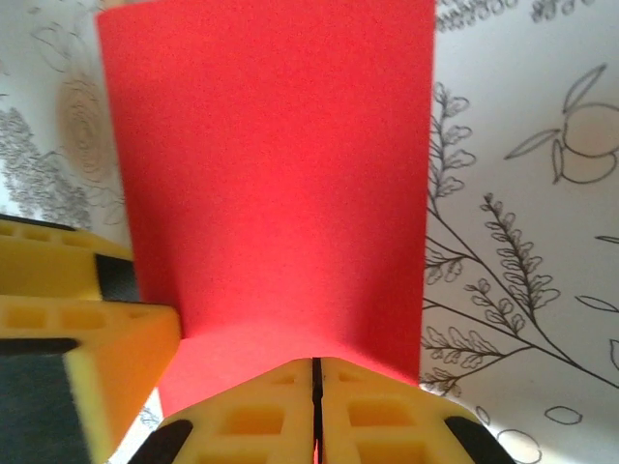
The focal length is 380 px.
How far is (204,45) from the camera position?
100 millimetres

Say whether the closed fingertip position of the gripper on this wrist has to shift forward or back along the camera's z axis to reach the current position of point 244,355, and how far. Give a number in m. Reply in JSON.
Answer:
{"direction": "forward", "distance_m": 0.029}

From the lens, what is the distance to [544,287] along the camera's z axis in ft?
0.242

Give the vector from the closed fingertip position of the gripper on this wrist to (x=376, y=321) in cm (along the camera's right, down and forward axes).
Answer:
(1.5, -1.3, 0.3)

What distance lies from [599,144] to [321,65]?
5.7cm

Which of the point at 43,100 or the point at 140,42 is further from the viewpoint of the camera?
the point at 43,100

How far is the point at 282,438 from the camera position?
5.9cm

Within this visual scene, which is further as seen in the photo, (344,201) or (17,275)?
(17,275)

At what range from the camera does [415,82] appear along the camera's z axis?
0.077 m

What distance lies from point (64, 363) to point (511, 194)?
0.324 ft

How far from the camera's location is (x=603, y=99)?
0.062m

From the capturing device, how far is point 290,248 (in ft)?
0.341

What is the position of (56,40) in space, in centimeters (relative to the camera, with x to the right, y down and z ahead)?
(-9.6, -7.2, 14.0)

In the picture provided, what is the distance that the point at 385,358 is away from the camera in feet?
0.322

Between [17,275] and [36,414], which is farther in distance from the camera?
[17,275]

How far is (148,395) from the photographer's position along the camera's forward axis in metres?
0.106

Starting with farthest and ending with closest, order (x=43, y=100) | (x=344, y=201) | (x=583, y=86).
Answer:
(x=43, y=100) → (x=344, y=201) → (x=583, y=86)

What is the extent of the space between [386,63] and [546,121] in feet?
0.108

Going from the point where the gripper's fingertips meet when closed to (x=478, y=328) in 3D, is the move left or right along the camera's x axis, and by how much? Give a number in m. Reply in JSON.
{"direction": "right", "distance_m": 0.036}

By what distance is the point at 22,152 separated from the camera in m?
0.179

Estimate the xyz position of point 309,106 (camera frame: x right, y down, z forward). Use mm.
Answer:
(-1, -30, 91)

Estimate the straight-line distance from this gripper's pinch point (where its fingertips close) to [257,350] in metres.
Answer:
0.032

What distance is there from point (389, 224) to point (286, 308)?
1.62 inches

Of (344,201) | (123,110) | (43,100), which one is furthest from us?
(43,100)

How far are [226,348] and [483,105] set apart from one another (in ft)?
0.335

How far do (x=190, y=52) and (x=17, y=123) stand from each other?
0.415 feet

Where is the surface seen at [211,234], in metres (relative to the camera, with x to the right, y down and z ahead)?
(-0.031, 0.001, 0.115)
